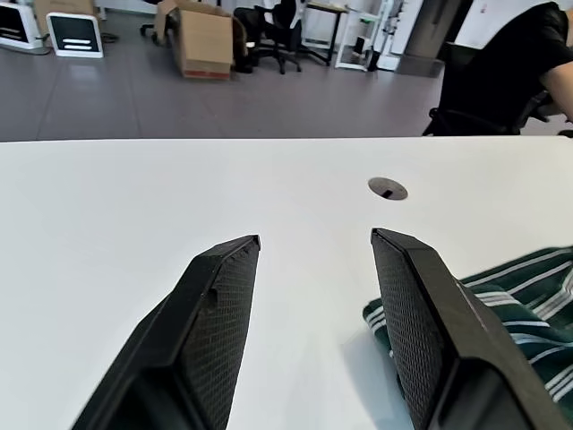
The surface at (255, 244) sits four inches from the camera.
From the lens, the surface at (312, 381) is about eight inches away.
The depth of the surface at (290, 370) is eight inches.
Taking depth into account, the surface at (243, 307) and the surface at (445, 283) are two inches apart.
